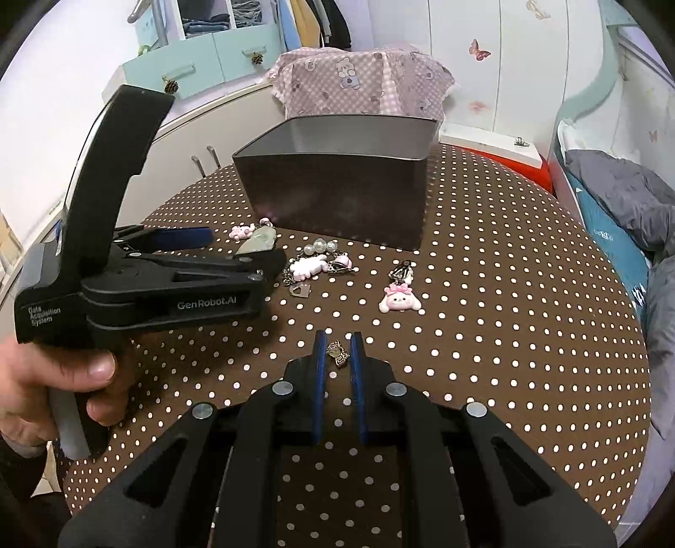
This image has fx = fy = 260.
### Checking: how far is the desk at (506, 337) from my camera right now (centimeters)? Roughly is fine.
12

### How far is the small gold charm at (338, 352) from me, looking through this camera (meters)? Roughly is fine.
0.13

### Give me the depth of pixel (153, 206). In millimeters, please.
616

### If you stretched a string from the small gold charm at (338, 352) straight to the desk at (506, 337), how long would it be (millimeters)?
95

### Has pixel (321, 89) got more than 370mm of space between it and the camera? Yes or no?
Yes.

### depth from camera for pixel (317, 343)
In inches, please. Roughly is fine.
4

